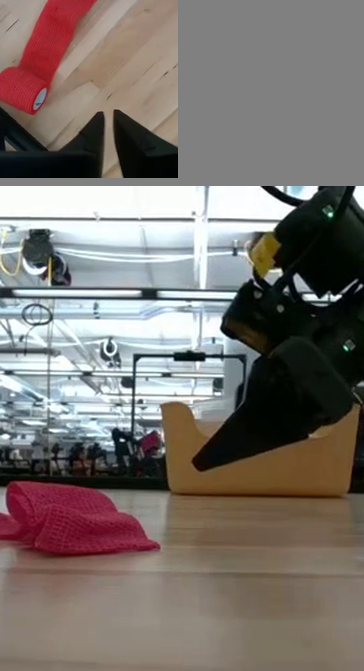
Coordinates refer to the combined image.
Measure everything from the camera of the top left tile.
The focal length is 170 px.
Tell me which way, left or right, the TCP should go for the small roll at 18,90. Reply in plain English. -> The lateral correction needed for the small roll at 18,90 is to the left.
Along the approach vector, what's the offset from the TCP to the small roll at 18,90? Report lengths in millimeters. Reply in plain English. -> The remaining forward travel before the fingers are even with the small roll at 18,90 is 78 mm.
